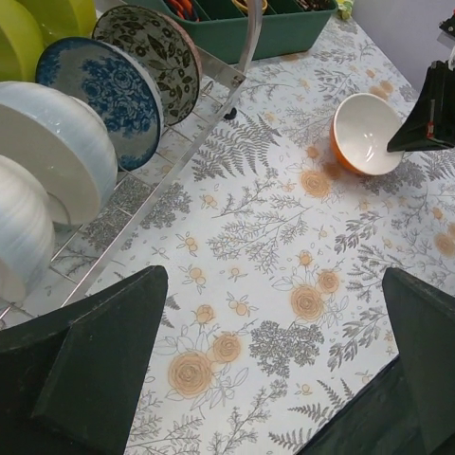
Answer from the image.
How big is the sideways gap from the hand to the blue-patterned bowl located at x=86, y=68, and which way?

16.5 cm to the left

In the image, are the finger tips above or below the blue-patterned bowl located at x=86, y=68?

below

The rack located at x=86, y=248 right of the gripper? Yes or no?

no

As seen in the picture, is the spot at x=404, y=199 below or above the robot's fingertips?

above

